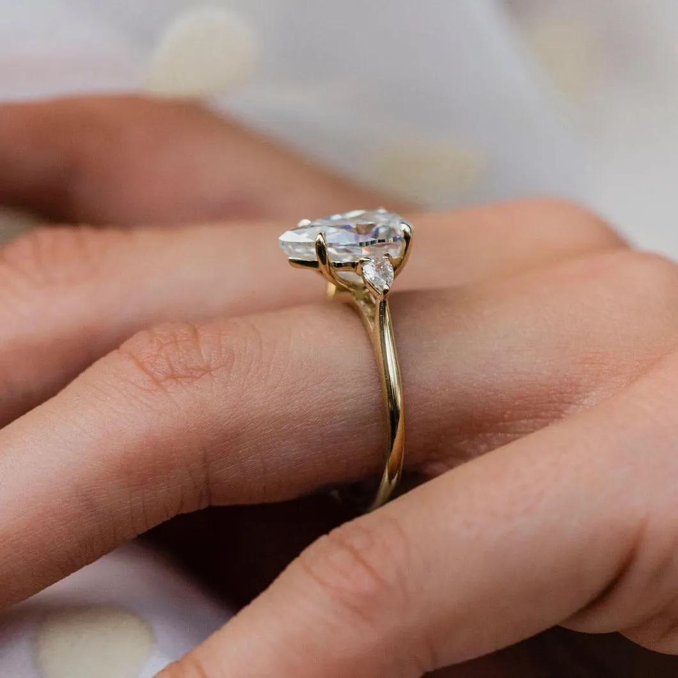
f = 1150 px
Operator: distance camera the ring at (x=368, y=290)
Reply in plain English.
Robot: The camera is 92 mm from the ring at (x=368, y=290).
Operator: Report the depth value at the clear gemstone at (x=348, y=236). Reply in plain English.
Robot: Roughly 93 mm from the viewpoint.
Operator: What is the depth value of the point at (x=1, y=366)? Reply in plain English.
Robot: 98 mm from the camera.
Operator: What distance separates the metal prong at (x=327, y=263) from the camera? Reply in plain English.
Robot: It's 92 mm away.
